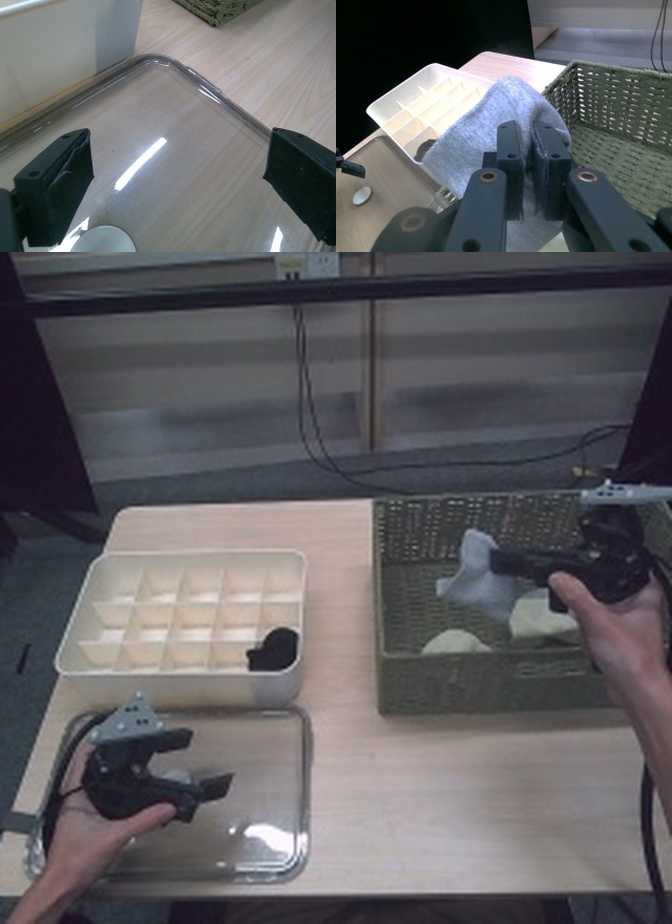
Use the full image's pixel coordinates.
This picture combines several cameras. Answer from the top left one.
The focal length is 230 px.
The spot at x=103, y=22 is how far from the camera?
14.9 centimeters.
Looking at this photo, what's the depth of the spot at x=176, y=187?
15.1 centimeters.
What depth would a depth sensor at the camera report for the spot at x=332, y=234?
6.7 centimeters.
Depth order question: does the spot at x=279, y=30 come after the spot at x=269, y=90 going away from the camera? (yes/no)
Yes.
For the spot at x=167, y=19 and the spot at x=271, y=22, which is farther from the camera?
The spot at x=271, y=22.
